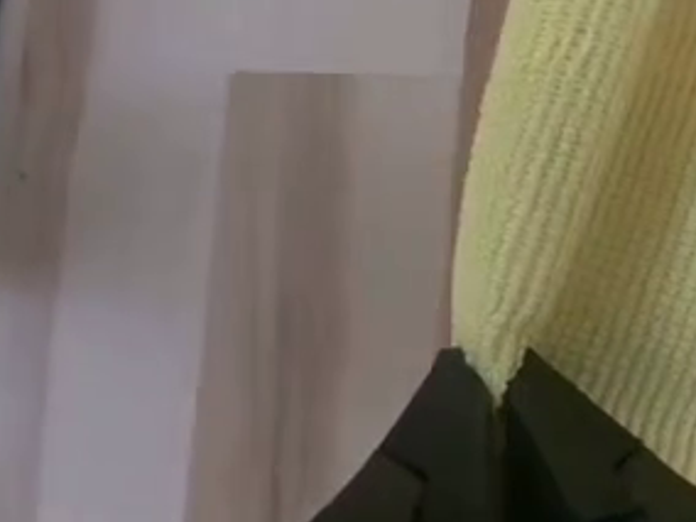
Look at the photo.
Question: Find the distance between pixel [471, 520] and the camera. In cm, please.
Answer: Maybe 6.2 centimeters.

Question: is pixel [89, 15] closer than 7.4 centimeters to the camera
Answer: nope

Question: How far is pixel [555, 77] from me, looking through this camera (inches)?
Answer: The depth is 4.1 inches.

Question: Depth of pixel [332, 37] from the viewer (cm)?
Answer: Depth: 14.1 centimeters.

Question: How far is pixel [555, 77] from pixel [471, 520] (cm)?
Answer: The distance is about 6.4 centimeters.

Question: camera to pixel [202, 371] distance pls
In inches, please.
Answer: Roughly 5.9 inches.

